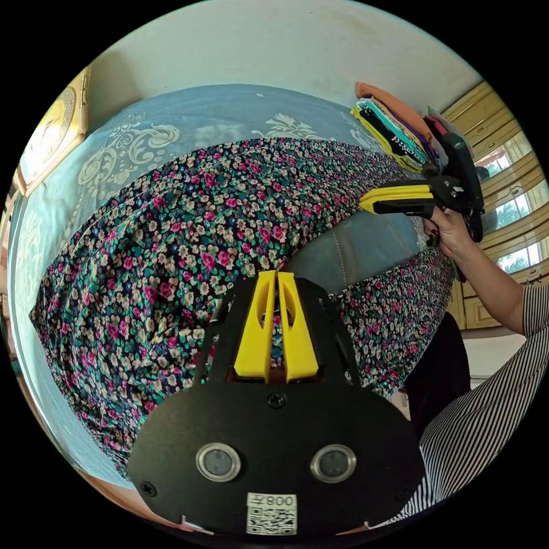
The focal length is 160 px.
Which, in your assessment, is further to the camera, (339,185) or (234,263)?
(339,185)

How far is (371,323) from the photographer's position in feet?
0.649

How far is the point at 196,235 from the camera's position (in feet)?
0.490

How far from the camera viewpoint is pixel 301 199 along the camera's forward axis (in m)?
0.202

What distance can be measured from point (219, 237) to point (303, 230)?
10.1 centimetres

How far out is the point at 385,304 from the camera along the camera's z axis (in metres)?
0.214

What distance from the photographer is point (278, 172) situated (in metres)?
0.202

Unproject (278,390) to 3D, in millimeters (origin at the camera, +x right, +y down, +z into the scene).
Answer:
(0, 40, 50)

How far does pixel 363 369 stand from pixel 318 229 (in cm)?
20.2

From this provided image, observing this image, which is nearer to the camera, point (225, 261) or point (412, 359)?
point (225, 261)

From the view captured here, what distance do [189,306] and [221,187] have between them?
0.470 feet

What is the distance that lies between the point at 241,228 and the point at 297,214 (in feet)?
0.245

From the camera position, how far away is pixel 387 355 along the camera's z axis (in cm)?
19.9

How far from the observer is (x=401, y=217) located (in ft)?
0.968

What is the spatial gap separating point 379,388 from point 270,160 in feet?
1.257

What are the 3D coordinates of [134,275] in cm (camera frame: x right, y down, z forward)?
(-14.6, -0.4, 12.5)

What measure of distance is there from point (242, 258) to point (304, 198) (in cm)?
12.3

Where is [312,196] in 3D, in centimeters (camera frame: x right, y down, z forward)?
(4.9, -11.9, 20.9)

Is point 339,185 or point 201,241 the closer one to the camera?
point 201,241

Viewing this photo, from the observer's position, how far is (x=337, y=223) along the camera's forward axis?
0.718 ft

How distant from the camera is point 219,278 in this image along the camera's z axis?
0.150 meters
